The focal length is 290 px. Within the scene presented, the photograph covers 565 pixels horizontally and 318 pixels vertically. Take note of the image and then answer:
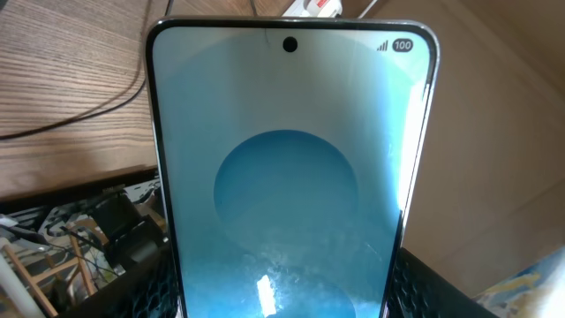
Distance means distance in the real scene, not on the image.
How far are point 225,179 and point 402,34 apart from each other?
0.191 ft

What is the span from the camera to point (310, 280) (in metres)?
0.09

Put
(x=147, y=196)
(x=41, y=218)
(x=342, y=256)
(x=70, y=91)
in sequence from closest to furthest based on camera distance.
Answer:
(x=342, y=256) → (x=70, y=91) → (x=41, y=218) → (x=147, y=196)

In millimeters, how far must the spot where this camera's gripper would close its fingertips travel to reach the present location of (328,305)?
22

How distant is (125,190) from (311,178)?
0.51 m

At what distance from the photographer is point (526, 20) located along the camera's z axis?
620 millimetres

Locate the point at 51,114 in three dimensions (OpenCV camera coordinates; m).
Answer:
(-0.242, -0.048, 0.296)

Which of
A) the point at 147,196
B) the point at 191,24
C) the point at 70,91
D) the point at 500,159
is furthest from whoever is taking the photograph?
the point at 500,159

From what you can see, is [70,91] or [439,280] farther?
[70,91]

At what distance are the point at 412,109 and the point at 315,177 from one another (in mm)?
31

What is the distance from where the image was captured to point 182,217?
85 millimetres

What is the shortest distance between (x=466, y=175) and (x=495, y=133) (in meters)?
0.13

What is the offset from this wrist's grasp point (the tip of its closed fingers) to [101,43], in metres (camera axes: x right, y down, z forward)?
(-0.173, -0.145, 0.177)

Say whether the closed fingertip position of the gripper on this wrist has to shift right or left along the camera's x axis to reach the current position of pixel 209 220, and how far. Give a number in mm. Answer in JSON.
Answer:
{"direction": "left", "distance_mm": 21}

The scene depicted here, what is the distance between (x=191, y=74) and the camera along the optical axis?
0.234 ft

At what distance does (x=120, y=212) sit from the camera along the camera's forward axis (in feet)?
1.53

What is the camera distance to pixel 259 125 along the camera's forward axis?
76 mm

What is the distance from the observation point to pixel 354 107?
73 mm

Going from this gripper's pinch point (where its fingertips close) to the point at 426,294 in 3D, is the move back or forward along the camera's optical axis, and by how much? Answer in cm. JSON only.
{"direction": "back", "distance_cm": 2.3}

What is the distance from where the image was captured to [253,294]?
95mm

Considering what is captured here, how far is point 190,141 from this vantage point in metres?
0.08

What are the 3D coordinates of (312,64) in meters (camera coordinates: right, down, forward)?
(0.007, -0.023, 0.070)

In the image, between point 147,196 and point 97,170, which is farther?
point 147,196

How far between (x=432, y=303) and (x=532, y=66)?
87.4cm

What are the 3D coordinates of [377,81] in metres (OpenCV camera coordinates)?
(0.023, -0.019, 0.071)

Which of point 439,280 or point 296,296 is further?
point 296,296

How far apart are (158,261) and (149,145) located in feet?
1.50
